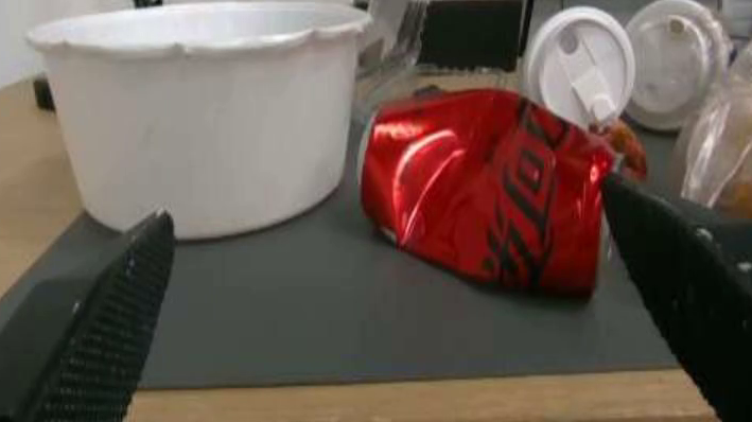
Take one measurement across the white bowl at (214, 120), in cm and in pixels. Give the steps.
Real size ≈ 17.0 cm
Opposite edges: (60, 127), (349, 114)
Apparent size = √((349 - 60)² + (127 - 114)²) = 289 px
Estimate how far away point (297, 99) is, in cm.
29.2
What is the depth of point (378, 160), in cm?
28.8
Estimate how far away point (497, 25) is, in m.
0.675
